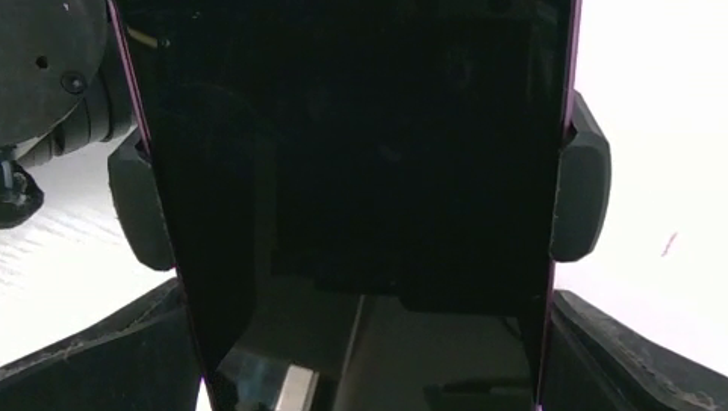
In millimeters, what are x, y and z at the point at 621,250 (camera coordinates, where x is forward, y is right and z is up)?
(343, 137, -24)

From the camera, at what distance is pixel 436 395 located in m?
0.133

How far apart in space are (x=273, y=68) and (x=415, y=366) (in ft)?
0.213

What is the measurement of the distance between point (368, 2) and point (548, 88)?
3.0cm

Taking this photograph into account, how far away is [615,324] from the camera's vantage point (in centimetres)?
11.0

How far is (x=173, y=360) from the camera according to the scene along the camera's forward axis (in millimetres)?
119

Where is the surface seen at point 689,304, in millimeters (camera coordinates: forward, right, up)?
(349, 177, -54)

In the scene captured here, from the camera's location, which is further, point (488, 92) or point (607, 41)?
point (607, 41)

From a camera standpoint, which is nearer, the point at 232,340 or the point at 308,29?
the point at 308,29

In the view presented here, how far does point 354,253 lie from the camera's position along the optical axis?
0.116 metres

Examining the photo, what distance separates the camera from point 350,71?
0.100 metres

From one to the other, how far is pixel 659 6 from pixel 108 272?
1.018ft

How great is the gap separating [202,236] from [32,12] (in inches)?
4.44

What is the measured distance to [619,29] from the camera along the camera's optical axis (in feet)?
1.106

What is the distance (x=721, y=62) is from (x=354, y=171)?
0.314 metres

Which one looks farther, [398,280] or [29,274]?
[29,274]

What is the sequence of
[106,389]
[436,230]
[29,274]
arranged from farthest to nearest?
[29,274] > [436,230] > [106,389]

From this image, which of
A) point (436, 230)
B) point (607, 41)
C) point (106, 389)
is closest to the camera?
point (106, 389)

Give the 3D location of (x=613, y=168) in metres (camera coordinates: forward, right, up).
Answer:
(0.340, 0.132, 0.019)

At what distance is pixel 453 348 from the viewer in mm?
126

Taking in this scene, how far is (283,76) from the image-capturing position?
0.101m

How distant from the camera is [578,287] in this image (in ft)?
1.120
